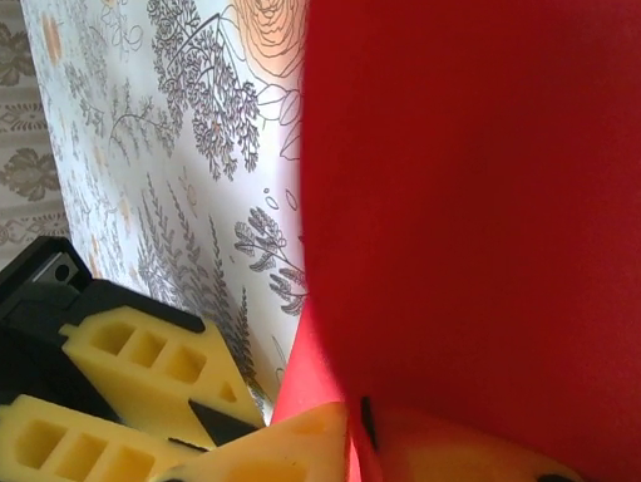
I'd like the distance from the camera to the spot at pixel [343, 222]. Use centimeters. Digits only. 9.6
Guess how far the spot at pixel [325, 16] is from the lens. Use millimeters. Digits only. 87
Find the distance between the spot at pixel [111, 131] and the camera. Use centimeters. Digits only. 26.9
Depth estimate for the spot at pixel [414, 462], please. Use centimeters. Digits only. 6.7
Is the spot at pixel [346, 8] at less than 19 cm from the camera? Yes
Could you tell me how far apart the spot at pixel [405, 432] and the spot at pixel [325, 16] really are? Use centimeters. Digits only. 7.2
